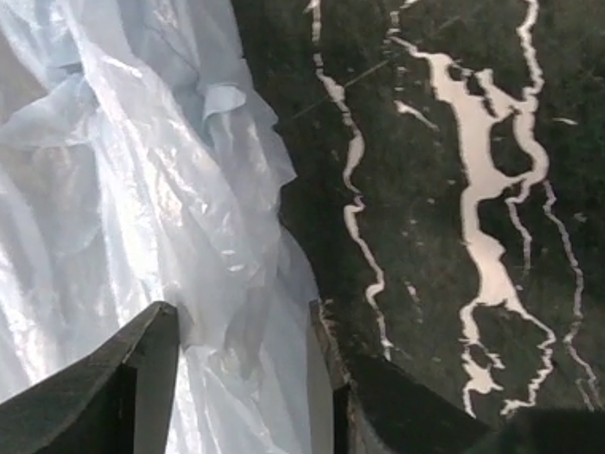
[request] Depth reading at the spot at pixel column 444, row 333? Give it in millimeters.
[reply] The camera is 185mm from the spot at pixel column 444, row 333.
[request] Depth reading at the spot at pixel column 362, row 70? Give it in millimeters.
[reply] The camera is 167mm from the spot at pixel column 362, row 70.
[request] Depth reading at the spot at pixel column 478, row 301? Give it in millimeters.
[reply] The camera is 174mm from the spot at pixel column 478, row 301.
